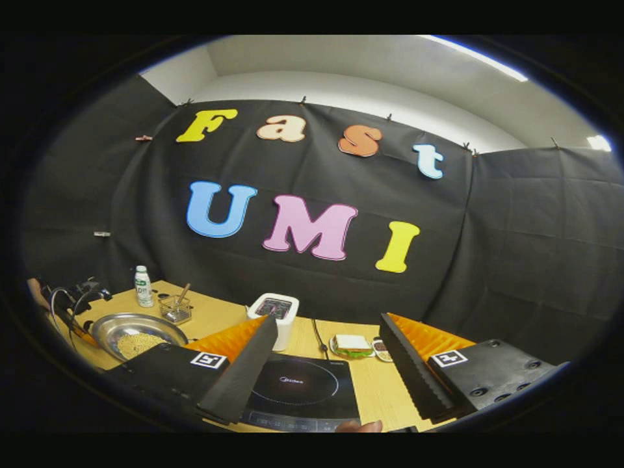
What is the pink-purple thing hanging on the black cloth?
It is a large letter M.
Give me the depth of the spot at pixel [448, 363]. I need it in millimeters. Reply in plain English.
48 mm.
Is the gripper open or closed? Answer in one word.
Open
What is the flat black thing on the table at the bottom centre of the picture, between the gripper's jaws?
An induction cooktop
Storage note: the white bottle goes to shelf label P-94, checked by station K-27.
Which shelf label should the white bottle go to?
The white bottle should go to shelf label P-94.
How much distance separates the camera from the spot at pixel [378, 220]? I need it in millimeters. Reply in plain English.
I'd estimate 844 mm.
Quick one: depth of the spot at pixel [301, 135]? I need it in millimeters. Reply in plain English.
Its depth is about 842 mm.
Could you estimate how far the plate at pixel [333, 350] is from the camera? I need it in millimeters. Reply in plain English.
The camera is 545 mm from the plate at pixel [333, 350].
